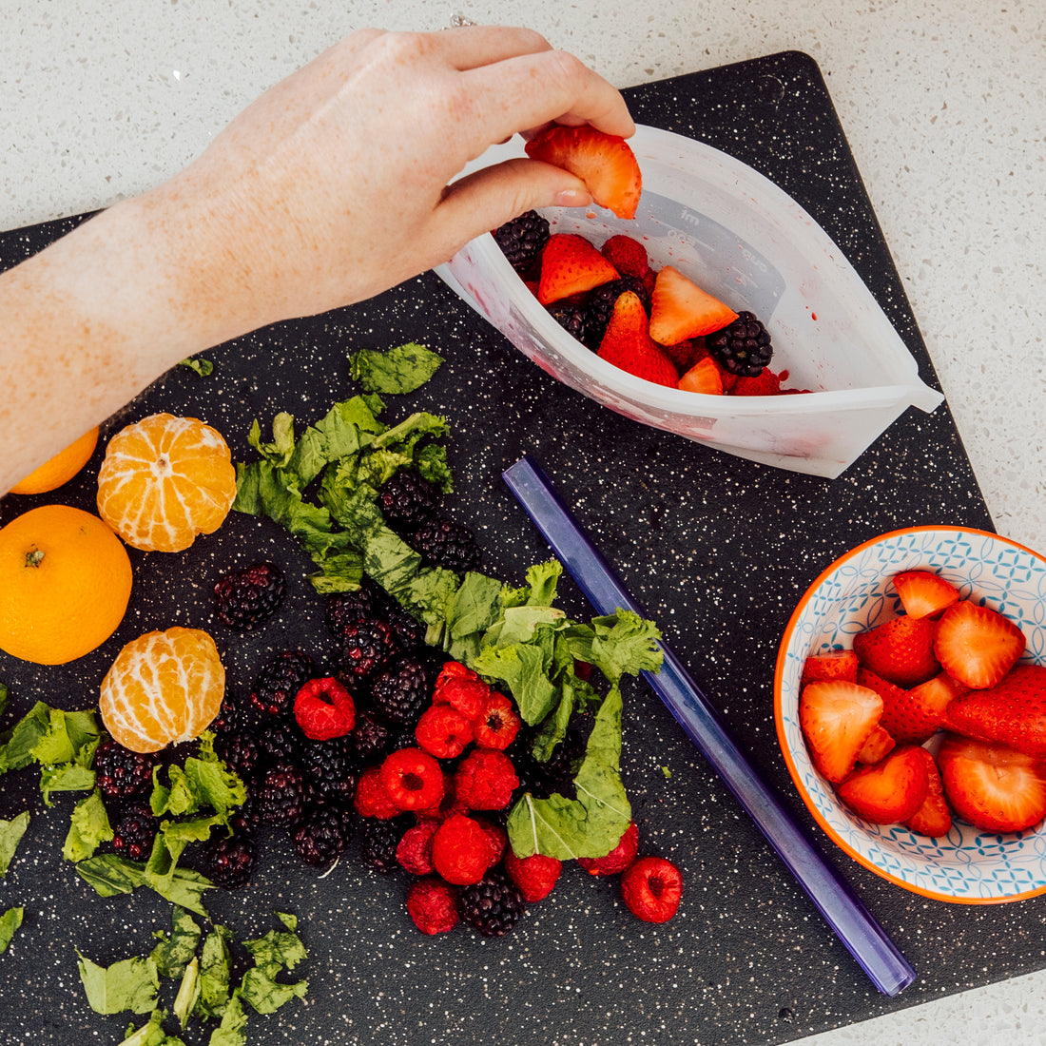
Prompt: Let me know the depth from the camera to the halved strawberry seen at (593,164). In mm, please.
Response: The depth is 408 millimetres.

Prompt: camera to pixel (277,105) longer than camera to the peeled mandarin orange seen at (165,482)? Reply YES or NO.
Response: NO

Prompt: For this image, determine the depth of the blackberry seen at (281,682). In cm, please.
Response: Depth: 46.7 centimetres.

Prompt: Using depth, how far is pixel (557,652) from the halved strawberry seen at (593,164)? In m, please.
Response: I'd say 0.169 metres.

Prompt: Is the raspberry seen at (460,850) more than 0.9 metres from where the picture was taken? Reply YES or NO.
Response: NO

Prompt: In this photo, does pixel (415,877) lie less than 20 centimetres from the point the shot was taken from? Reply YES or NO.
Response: NO

